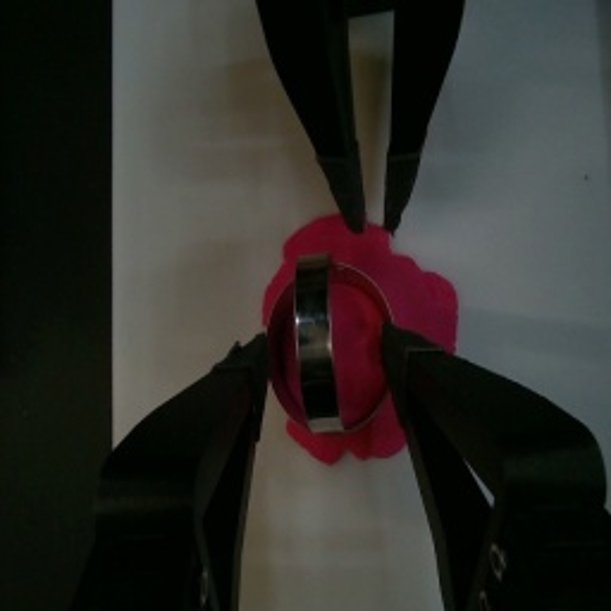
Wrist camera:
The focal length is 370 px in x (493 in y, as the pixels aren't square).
The Euclidean distance from the dough at <430, 301> to the point at <569, 454> measures 4.5 inches.
From the viewpoint of this photo, the point at <51, 261> is 9.0 inches away.
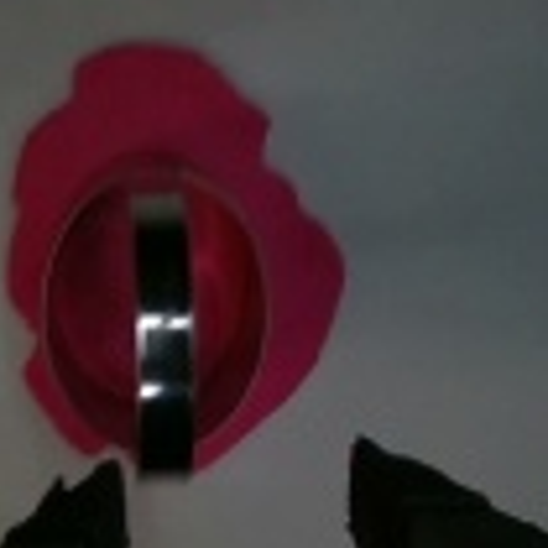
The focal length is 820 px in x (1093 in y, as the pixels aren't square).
The Euclidean distance from the point at <237, 430> to the dough at <232, 232> measures 1.9 inches.
From the viewpoint of this photo, the dough at <232, 232> is 10.0 inches away.
